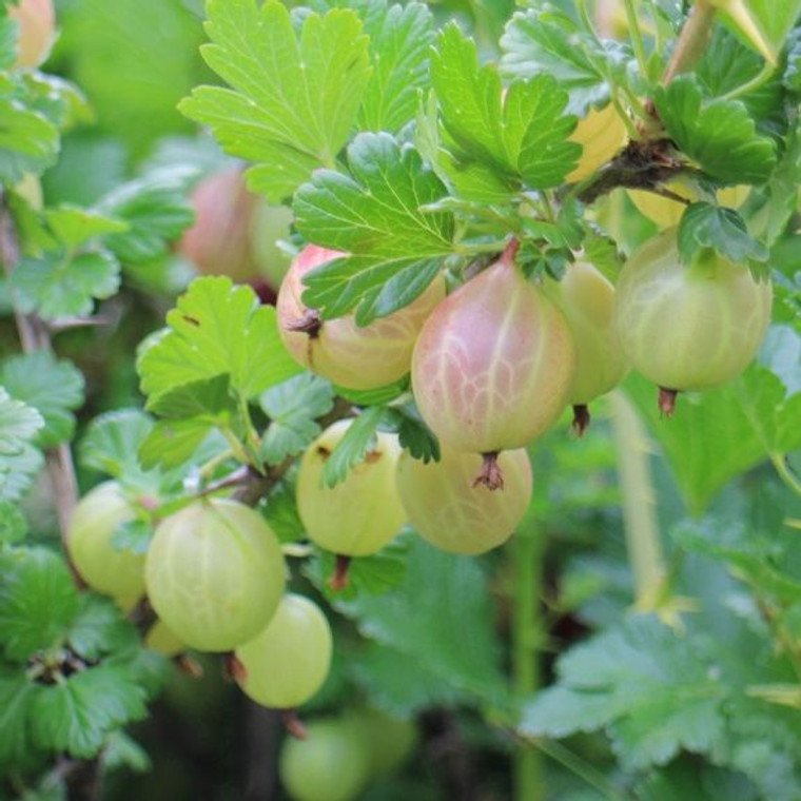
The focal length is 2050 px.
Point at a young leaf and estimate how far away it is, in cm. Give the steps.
Pixel: (633, 694)
Edge pixels: (539, 694), (722, 698)
Span in pixels = sqrt((722 - 539)**2 + (698 - 694)**2) = 183 px
Physical span ~ 3.1 cm
Depth = focal length * physical span / span in pixels = 2050 * 3.1 / 183 = 34.7 cm
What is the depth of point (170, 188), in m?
0.34
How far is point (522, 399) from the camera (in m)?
0.24
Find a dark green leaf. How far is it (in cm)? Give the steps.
Pixel: (374, 229)
Edge pixels: (357, 321), (391, 138)
Span in pixels = sqrt((391 - 357)**2 + (321 - 138)**2) = 186 px
Physical span ~ 2.2 cm
Depth = focal length * physical span / span in pixels = 2050 * 2.2 / 186 = 24.2 cm
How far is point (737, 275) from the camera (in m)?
0.24
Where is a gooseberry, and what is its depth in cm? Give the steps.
Pixel: (492, 364)
Edge pixels: (482, 480), (513, 243)
Span in pixels = sqrt((513 - 482)**2 + (480 - 243)**2) = 239 px
Physical span ~ 2.8 cm
Depth = focal length * physical span / span in pixels = 2050 * 2.8 / 239 = 24.0 cm
